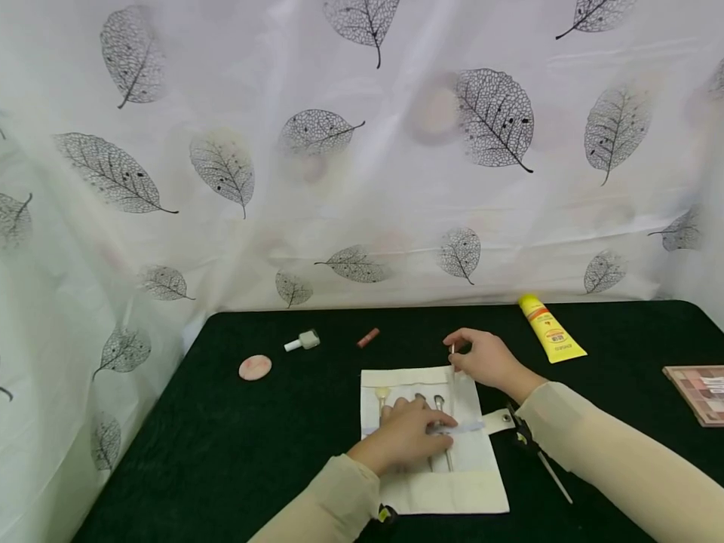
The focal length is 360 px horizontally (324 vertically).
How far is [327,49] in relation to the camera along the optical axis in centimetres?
43.9

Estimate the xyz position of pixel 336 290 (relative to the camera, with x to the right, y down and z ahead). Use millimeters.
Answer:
(-51, 43, 716)

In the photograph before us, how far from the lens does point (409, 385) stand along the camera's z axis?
1.976ft

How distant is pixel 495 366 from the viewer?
1.586 feet

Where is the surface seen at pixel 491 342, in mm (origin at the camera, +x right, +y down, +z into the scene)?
(189, 116, 518)

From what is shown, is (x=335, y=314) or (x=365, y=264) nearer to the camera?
(x=365, y=264)

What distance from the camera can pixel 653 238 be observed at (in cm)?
61.5

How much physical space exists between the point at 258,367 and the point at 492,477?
430 mm

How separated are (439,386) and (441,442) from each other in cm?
10.9

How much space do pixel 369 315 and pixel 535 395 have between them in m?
0.388

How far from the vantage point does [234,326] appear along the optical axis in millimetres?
783

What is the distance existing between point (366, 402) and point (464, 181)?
423 millimetres

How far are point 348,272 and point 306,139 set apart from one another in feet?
0.912

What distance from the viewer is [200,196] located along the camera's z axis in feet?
1.965

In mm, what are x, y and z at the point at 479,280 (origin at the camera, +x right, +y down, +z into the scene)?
(220, 19, 663)

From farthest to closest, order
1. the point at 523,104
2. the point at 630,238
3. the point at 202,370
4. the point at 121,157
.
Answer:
the point at 202,370 → the point at 630,238 → the point at 121,157 → the point at 523,104

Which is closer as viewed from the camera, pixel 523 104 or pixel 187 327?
pixel 523 104

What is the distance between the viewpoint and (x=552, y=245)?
606 mm

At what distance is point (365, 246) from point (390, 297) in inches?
5.82

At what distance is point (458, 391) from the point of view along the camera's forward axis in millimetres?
582

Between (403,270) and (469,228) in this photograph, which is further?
(403,270)

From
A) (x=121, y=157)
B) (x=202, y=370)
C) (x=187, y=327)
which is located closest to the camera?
(x=121, y=157)

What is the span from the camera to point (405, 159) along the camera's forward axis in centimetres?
53.0
